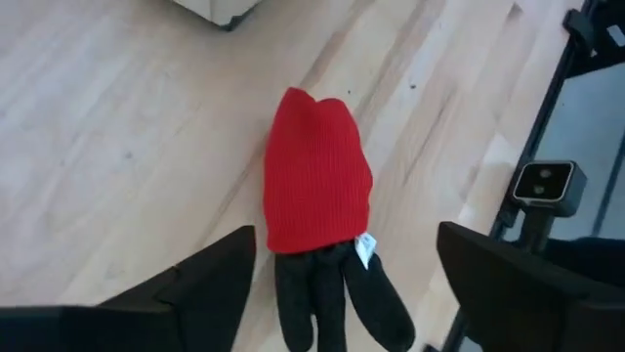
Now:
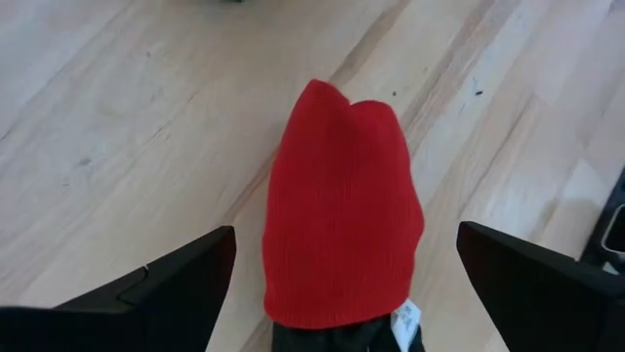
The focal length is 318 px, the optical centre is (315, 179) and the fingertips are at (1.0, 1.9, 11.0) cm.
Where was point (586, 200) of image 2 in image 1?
[503, 164]
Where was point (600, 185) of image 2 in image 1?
[512, 151]
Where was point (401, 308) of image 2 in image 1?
[361, 237]
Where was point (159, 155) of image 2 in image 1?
[181, 148]
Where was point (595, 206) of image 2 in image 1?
[510, 167]
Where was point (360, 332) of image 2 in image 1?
[335, 252]
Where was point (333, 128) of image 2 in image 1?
[305, 118]
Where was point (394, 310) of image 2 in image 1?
[356, 236]
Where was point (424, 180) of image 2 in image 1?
[376, 154]
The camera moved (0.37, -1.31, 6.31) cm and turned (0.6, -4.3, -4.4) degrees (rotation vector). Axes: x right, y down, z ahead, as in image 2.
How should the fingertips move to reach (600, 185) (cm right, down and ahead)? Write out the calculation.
Same point in image 1: (512, 151)
Lens distortion: small
Without the rotation = (512, 151) rotated by (-0.6, 4.3, 4.4) degrees = (548, 170)
Disparity in x = 548 − 600 = -52 px
Pixels from centre = 548 − 315 = 233 px
Depth = (focal length × move right − pixels from centre × move ahead) ÷ disparity = (318 × 0.37 − 233 × 6.31) ÷ (-52) = (117.66 − 1470.23) ÷ (-52) = -1352.57 ÷ (-52) = 26.0 cm
Right of the camera ≈ 23.7 cm
Down from the camera ≈ 0.5 cm
From the fingertips = (right, down, depth) − fingertips = (23.7, 0.5, 26.0) − (1.0, 1.9, 11.0) = (22.7, -1.4, 15.0) cm
Would the fingertips close on that exact spot? no
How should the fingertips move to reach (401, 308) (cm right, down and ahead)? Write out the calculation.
Same point in image 1: (361, 237)
Lens distortion: small
Without the rotation = (361, 237) rotated by (-0.6, 4.3, 4.4) degrees = (381, 246)
Disparity in y = 246 − 308 = -62 px
Pixels from centre = 246 − 179 = 67 px
Depth = (focal length × move down − pixels from centre × move ahead) ÷ disparity = (318 × (-1.31) − 67 × 6.31) ÷ (-62) = (-416.58 − 422.77) ÷ (-62) = -839.35 ÷ (-62) = 13.5 cm
Right of the camera = (x − centre x) × depth ÷ focal length = (401 − 315) × 13.5 ÷ 318 = 3.7 cm
Down from the camera = (y − centre y) × depth ÷ focal length = (308 − 179) × 13.5 ÷ 318 = 5.5 cm
From the fingertips = (right, down, depth) − fingertips = (3.7, 5.5, 13.5) − (1.0, 1.9, 11.0) = (2.7, 3.6, 2.5) cm
Would the fingertips close on that exact spot? no
